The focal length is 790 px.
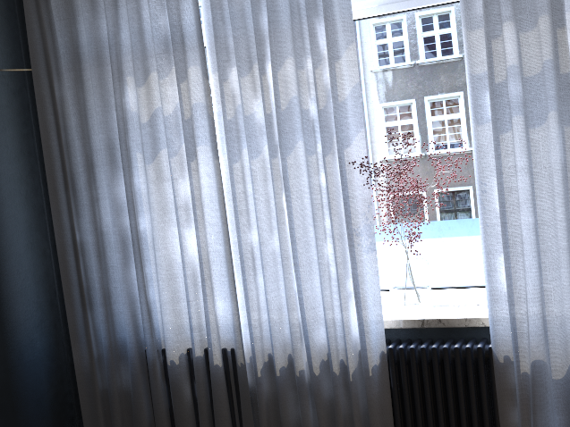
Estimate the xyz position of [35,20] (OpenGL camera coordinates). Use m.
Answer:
(-1.18, 0.92, -3.77)

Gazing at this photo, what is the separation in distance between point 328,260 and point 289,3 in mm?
1075

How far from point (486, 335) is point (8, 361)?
223 cm

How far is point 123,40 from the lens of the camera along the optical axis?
12.0ft

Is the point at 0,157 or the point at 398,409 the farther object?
the point at 0,157

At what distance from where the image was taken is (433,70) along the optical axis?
3.46 meters

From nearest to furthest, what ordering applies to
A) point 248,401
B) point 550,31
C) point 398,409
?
point 550,31 → point 398,409 → point 248,401

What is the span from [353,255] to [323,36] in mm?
905

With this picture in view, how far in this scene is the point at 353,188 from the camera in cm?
322

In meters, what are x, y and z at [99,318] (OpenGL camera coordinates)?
(-0.89, -0.51, -3.83)

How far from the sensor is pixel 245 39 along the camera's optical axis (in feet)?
11.0

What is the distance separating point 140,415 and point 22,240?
3.43 ft

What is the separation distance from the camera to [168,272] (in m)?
3.66

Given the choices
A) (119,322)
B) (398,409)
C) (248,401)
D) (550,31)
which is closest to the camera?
(550,31)

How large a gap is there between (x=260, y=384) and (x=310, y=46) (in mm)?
1469

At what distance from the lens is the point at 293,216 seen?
3.33m

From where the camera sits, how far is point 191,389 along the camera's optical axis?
3.72 metres

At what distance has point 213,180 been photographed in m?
3.54

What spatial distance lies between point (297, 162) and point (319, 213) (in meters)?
0.24

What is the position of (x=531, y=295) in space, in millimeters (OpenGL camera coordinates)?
(944, -314, -3029)

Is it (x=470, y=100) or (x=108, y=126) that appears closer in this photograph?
(x=470, y=100)

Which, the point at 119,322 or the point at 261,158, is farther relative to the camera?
the point at 119,322

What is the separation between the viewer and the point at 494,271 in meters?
3.06
